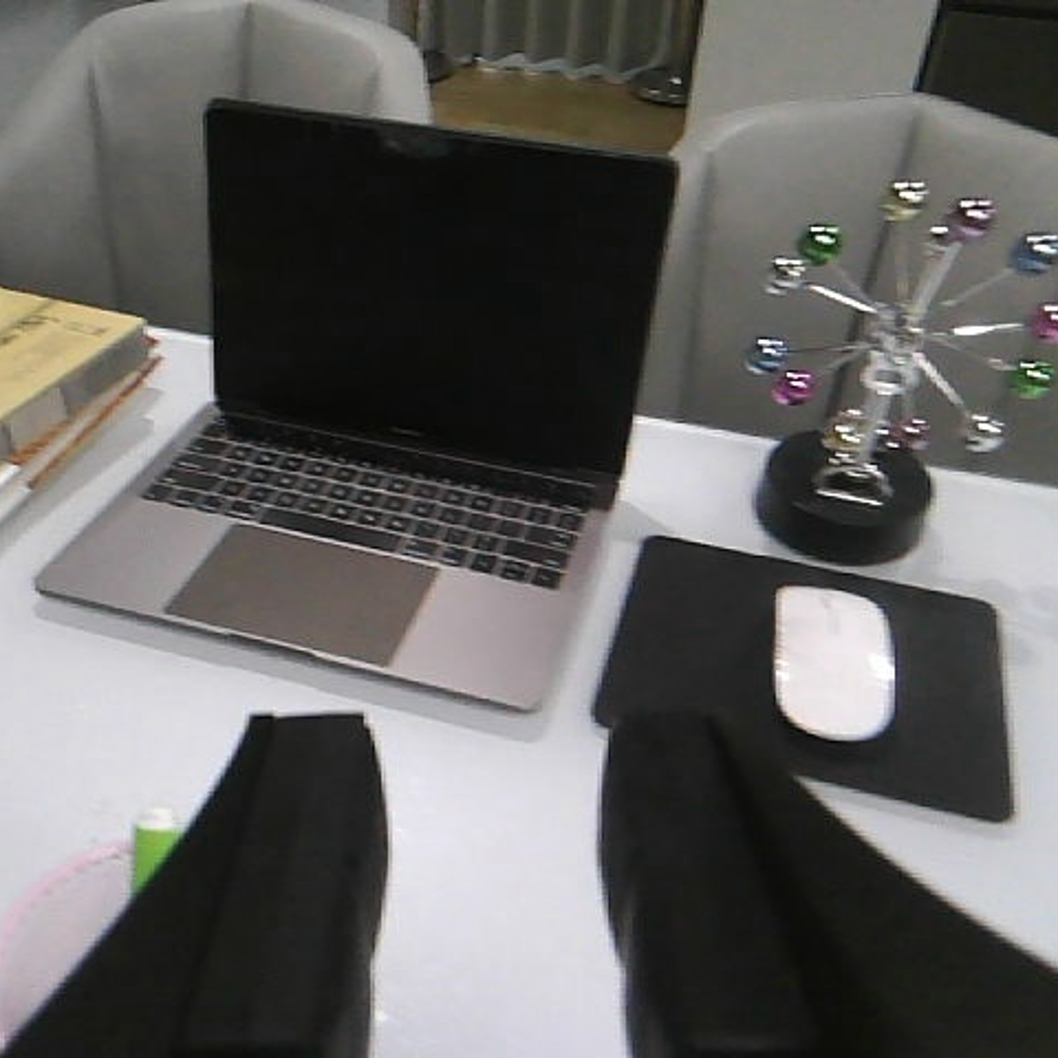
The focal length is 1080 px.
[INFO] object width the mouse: 62 millimetres.
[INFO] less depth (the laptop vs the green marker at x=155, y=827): The green marker.
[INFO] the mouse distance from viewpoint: 564 millimetres.
